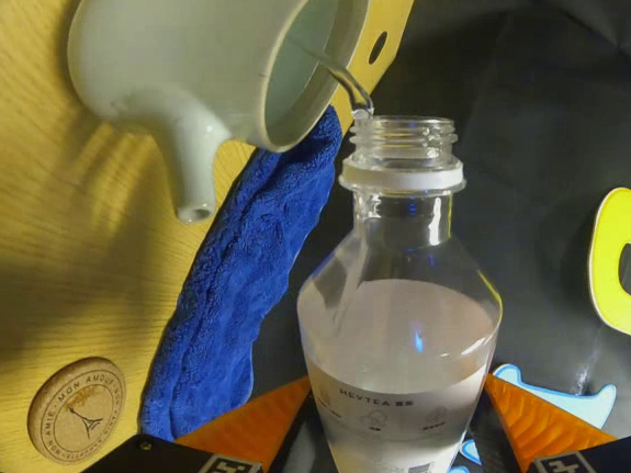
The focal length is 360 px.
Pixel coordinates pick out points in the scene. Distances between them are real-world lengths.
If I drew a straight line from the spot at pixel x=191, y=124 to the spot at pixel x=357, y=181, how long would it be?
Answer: 4.4 centimetres.
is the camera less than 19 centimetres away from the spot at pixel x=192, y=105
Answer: Yes.
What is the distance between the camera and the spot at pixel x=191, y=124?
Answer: 7.9 centimetres.
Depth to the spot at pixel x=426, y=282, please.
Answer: 7.9 centimetres.
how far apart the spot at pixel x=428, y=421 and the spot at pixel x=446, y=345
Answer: 2.8 centimetres.
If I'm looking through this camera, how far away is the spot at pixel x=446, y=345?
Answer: 7.3 centimetres.
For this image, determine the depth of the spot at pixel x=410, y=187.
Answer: 7.3 centimetres.
